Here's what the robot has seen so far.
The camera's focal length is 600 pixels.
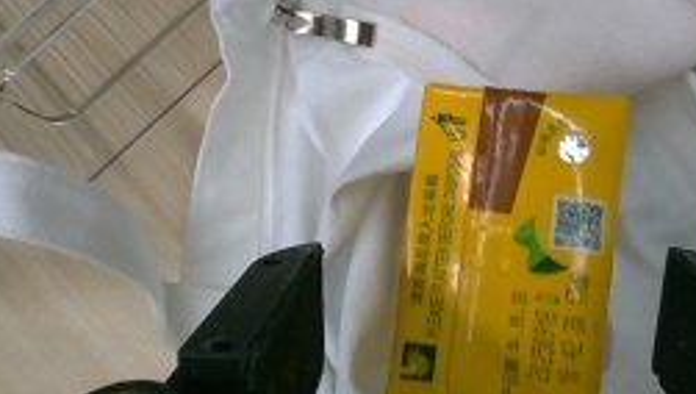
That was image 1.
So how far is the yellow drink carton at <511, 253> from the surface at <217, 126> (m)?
0.127
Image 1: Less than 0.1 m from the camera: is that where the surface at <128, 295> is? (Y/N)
N.
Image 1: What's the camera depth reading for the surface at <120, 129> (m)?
0.250
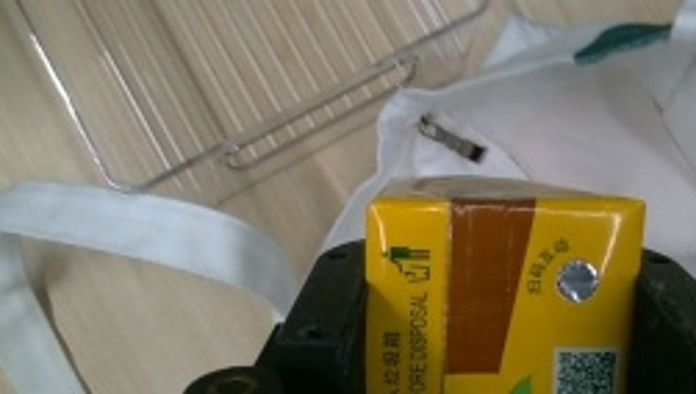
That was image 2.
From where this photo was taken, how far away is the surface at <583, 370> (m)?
0.081
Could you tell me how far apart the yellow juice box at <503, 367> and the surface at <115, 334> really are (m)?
0.250
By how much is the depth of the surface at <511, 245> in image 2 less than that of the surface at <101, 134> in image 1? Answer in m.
0.170
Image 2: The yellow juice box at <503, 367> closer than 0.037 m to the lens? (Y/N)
N.
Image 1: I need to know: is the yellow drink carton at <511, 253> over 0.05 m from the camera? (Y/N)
Y.
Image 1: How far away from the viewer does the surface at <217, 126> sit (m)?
0.206
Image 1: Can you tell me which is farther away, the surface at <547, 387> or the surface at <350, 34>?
surface at <350, 34>
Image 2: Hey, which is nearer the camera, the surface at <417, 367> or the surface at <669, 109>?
surface at <417, 367>
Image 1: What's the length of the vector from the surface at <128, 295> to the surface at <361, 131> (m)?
0.108
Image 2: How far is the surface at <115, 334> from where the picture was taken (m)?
0.293
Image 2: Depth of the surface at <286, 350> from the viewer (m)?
0.072
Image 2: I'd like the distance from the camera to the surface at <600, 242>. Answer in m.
0.080
